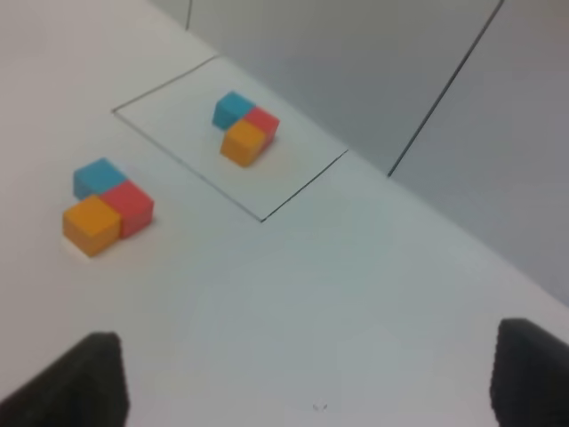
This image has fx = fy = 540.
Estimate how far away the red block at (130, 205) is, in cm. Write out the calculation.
Actual size ≈ 5.2 cm
Edge pixels: (119, 185), (142, 228)
Apparent size = √((142 - 119)² + (228 - 185)²) = 49 px
Depth = focal length · actual size / apparent size = 540 · 5.2 / 49 = 57.3 cm
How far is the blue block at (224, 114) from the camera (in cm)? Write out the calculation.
Actual size ≈ 5.5 cm
Edge pixels: (213, 124), (244, 98)
Apparent size = √((244 - 213)² + (124 - 98)²) = 40 px
Depth = focal length · actual size / apparent size = 540 · 5.5 / 40 = 74.2 cm
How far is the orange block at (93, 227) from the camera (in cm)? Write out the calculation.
Actual size ≈ 5.5 cm
Edge pixels: (71, 207), (112, 243)
Apparent size = √((112 - 71)² + (243 - 207)²) = 55 px
Depth = focal length · actual size / apparent size = 540 · 5.5 / 55 = 54.0 cm
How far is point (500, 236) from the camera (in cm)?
75.8
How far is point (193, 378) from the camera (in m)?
0.510
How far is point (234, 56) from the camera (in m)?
0.845
